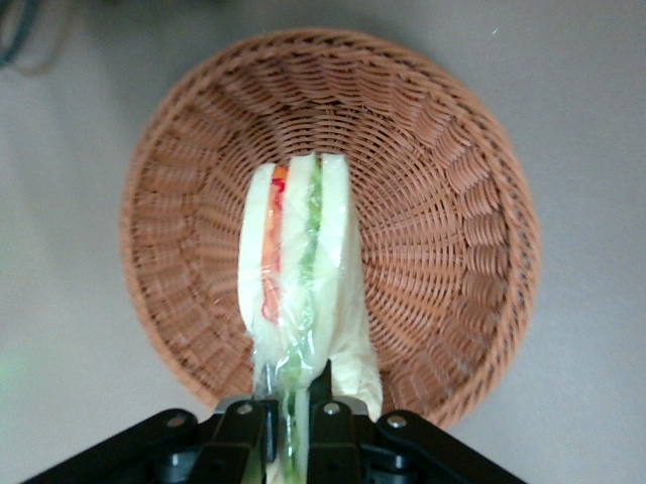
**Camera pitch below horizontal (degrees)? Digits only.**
71

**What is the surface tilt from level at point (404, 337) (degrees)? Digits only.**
9

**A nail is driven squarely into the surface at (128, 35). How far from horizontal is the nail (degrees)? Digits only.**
90

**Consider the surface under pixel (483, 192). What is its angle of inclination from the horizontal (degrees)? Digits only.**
59

